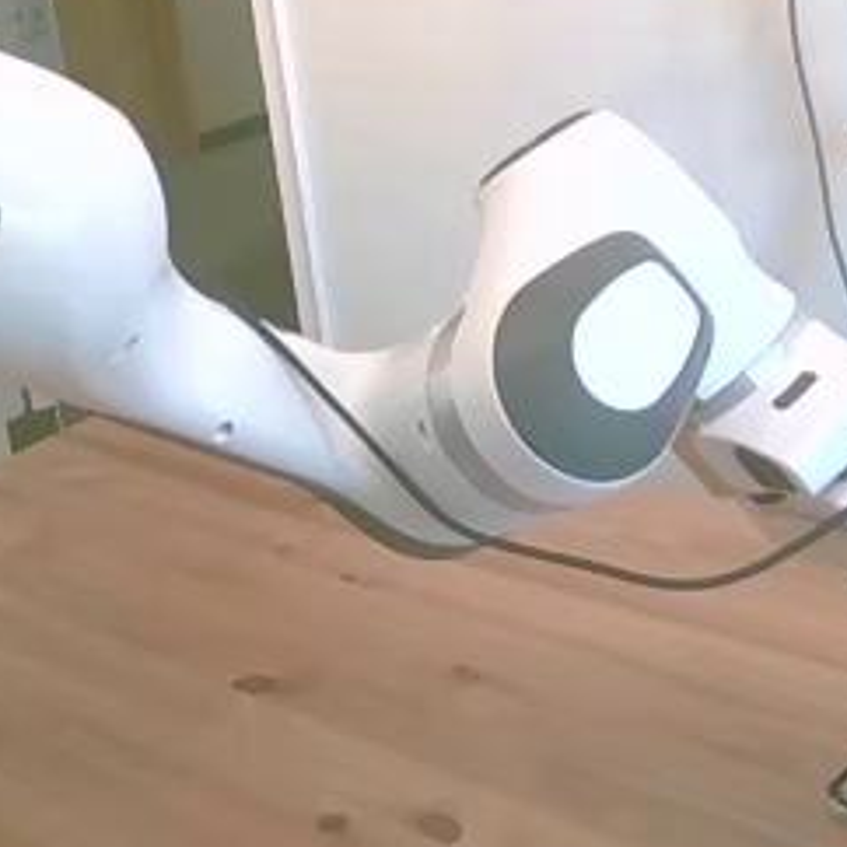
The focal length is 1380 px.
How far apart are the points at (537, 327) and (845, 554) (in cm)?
20.6
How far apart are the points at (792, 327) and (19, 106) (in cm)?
33.7
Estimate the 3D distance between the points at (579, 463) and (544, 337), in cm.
4.9
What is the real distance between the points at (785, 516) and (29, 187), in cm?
40.5
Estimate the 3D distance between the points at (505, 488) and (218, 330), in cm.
13.7
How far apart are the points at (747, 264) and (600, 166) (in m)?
0.08
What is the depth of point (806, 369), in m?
0.57
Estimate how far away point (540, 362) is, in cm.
51.2
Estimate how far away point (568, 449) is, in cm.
51.2
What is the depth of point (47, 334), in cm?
45.4
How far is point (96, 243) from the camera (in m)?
0.45
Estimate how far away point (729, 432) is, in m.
0.57
